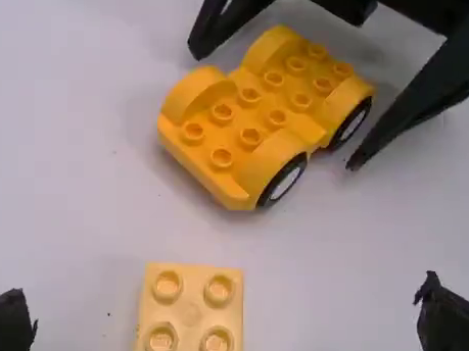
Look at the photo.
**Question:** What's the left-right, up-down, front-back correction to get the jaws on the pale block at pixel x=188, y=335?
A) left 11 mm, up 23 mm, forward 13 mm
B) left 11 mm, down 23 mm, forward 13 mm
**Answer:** B)

